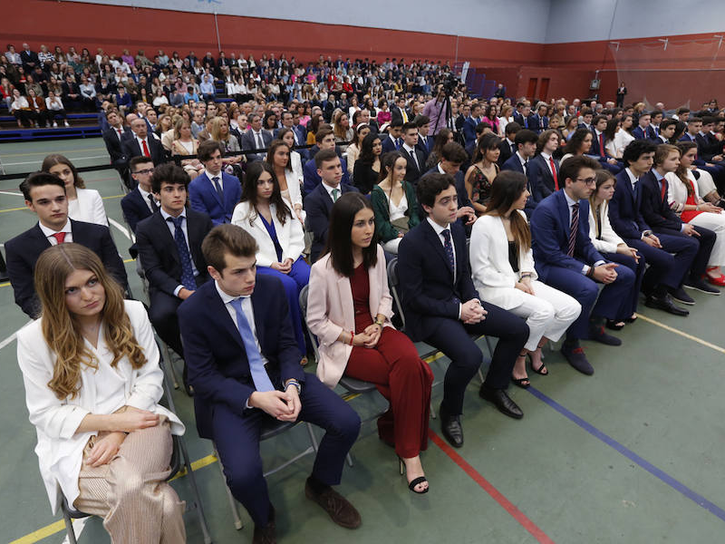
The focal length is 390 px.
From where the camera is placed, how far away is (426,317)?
2795 mm

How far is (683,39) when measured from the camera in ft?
69.6

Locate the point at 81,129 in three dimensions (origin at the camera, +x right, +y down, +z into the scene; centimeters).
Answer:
(-1019, -517, 1433)

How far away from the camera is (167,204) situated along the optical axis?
3.01 m

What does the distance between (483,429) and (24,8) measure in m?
21.7

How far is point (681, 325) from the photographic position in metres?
4.01

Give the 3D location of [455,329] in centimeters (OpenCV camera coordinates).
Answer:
(64, 39, 268)

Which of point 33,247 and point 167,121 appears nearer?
point 33,247

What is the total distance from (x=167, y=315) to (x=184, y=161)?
4.26 metres

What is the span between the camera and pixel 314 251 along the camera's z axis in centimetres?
388

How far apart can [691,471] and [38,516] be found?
12.7 ft

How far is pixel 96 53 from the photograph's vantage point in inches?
652

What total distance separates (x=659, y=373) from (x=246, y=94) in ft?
58.5

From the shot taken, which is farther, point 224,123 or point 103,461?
point 224,123

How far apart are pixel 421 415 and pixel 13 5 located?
21.6 meters

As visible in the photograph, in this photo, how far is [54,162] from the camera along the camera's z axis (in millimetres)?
3499

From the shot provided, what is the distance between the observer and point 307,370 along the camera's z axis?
11.0ft

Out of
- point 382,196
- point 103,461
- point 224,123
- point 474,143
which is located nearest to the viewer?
point 103,461

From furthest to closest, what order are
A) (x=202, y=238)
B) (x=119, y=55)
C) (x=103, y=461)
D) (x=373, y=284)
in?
(x=119, y=55) → (x=202, y=238) → (x=373, y=284) → (x=103, y=461)

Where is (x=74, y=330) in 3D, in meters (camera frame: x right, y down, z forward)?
(-1.31, 0.27, 1.80)

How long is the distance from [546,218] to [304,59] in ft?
68.8

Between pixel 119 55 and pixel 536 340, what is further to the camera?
pixel 119 55

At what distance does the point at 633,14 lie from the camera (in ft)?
77.3
